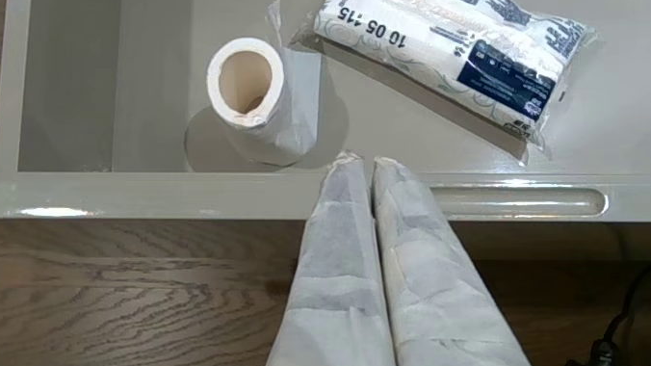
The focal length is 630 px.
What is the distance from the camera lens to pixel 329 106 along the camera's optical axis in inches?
20.17

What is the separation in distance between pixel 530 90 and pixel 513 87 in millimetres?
13

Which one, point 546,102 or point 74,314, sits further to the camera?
point 74,314

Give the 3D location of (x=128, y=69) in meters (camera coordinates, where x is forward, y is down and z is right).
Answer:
(0.520, -0.093, -0.162)

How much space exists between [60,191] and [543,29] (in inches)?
14.32

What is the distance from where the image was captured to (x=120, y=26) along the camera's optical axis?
1.733ft

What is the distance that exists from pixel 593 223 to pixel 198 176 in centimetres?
18.4

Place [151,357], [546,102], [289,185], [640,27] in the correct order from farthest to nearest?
[151,357] → [640,27] → [546,102] → [289,185]

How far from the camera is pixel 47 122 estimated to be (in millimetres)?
388

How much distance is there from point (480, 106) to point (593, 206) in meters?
0.206

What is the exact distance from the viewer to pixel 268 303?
863 millimetres

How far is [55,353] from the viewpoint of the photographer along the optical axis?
858 mm

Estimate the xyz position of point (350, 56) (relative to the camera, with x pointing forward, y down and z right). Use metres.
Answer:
(0.520, -0.103, 0.020)

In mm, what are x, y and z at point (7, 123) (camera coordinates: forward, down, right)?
(355, -33, -180)

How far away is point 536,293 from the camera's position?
2.668 feet

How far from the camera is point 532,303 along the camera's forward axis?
81.0cm

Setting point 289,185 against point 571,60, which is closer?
point 289,185

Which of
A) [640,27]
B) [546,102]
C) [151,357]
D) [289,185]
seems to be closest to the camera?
[289,185]

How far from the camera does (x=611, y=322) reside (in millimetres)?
803

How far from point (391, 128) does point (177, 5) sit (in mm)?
207

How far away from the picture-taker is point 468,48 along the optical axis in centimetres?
46.9

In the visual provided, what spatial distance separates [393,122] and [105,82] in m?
0.228

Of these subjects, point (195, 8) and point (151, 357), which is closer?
point (195, 8)
